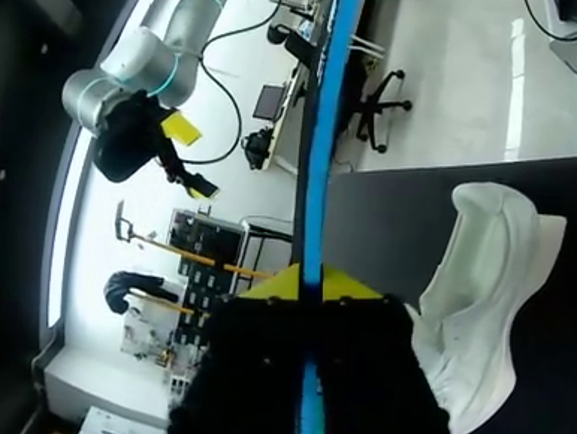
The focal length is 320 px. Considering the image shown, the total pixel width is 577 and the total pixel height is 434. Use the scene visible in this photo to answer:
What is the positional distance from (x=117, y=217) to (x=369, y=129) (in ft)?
6.98

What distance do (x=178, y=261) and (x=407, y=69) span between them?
2.81 m

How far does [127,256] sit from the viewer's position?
3.10 m

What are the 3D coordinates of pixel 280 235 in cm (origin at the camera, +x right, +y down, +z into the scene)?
(-8.4, 19.4, 325.6)

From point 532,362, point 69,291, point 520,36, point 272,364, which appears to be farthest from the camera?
point 69,291

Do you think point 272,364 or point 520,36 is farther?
point 520,36

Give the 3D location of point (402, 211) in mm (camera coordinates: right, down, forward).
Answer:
(199, -5, 527)

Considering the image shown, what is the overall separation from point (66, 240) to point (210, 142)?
189.5 cm

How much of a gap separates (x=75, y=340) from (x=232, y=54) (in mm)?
3969

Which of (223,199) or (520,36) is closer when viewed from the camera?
(520,36)

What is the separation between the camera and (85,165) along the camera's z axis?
2883mm

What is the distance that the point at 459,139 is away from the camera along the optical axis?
1438 millimetres

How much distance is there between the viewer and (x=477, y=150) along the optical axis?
1289 millimetres

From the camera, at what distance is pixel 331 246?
800 millimetres

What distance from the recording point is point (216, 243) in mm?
2825

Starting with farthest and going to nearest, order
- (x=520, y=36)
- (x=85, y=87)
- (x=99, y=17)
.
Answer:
(x=99, y=17) → (x=520, y=36) → (x=85, y=87)

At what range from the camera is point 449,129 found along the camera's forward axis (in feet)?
5.04

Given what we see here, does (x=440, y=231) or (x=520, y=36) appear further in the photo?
(x=520, y=36)

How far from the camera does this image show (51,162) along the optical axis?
248.7cm

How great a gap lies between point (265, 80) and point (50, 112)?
2357 mm

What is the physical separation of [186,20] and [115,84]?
0.19 meters

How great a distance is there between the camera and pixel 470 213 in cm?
25.8

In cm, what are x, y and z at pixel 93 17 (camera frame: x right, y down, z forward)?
(-211.3, -193.3, 232.9)
